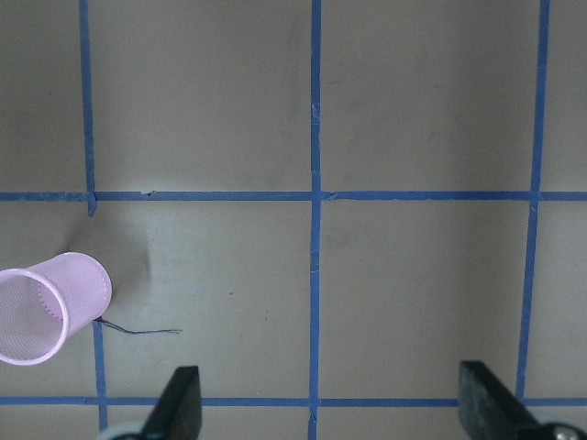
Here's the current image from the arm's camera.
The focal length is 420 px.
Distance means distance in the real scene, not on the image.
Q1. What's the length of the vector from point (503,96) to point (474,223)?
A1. 13.9 cm

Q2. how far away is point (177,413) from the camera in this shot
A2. 11.7 cm

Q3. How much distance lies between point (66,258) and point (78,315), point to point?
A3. 7.3 cm

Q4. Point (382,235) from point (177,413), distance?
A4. 37.6 cm

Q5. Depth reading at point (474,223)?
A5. 46.8 cm

